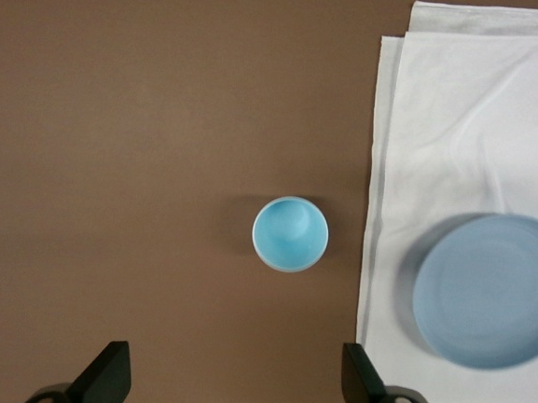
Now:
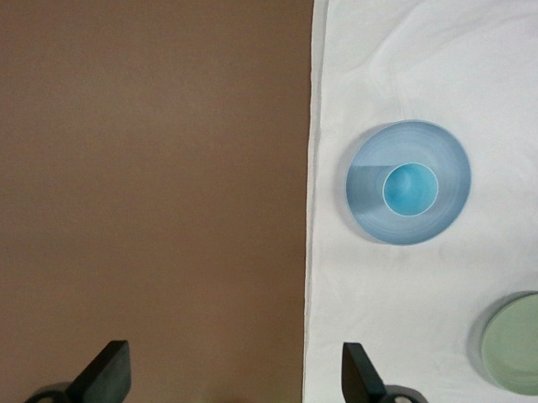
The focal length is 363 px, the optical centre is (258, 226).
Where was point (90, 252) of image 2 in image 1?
[76, 359]
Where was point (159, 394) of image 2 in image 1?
out of view
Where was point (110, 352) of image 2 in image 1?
on the gripper
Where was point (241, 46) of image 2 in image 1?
[282, 109]
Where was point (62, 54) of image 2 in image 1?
[45, 113]
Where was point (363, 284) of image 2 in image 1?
out of view
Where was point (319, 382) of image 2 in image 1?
out of view
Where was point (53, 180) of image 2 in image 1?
[30, 269]
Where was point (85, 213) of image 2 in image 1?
[70, 311]
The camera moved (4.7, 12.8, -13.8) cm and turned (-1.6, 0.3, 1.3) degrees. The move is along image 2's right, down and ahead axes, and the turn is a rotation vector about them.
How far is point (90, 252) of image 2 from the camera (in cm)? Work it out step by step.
Match in image 1: (76, 359)
Lens distortion: small
With the camera's turn undone = (76, 359) rotated by (1.6, -0.3, -1.3) degrees = (78, 352)
Parallax in y = 352 − 252 = 100 px
Pixels from centre = 352 − 226 = 126 px
Depth = (focal length × move down − pixels from centre × move ahead) / parallax = (363 × 12.8 − 126 × (-13.8)) / 100 = (4646.4 − (-1738.8)) / 100 = 6385.2 / 100 = 63.9 cm
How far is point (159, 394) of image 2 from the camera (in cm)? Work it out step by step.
Match in image 1: out of view, so can't triangulate
Depth by eye ≈ 69.1 cm
